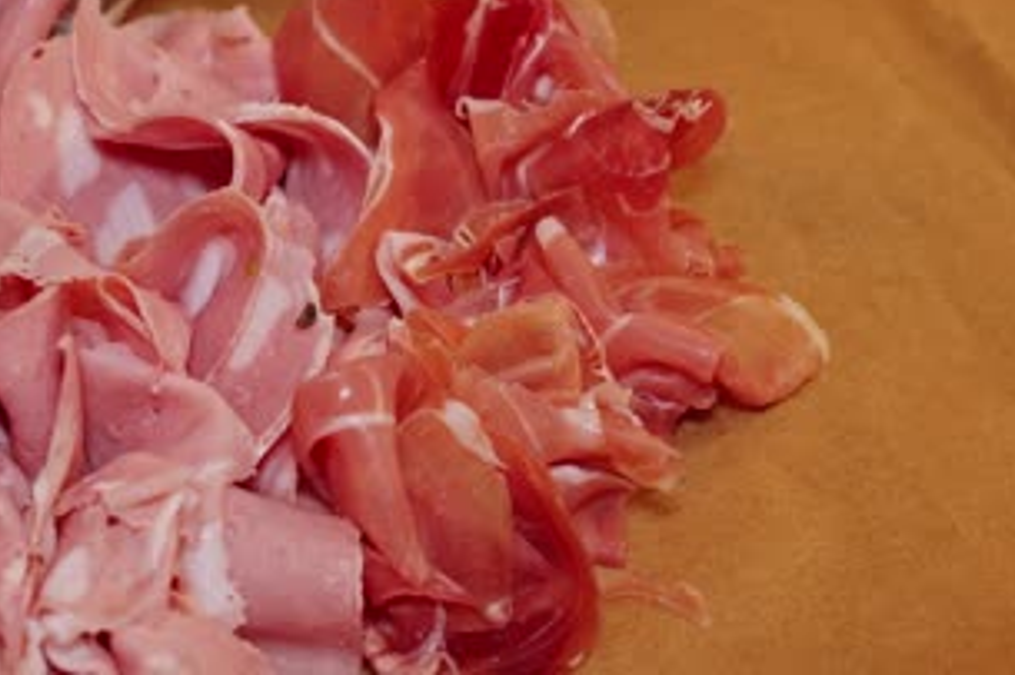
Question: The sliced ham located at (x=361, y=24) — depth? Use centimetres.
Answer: 100.7 centimeters.

